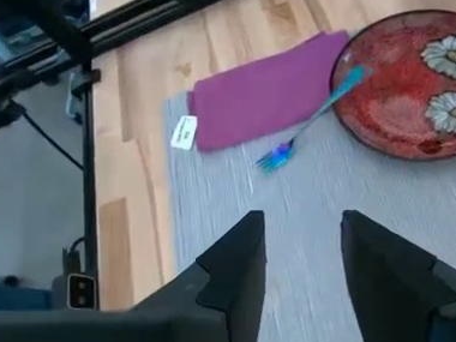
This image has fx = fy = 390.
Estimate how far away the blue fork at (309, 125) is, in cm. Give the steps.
True size ≈ 18.5 cm
Edges: (263, 170), (367, 69)
Size in pixels = √((367 - 263)² + (170 - 69)²) = 145 px
Depth = focal length × true size / size in pixels = 390 × 18.5 / 145 = 49.8 cm
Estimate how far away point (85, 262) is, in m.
0.521
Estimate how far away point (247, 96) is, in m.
0.554
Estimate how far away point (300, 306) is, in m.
0.419
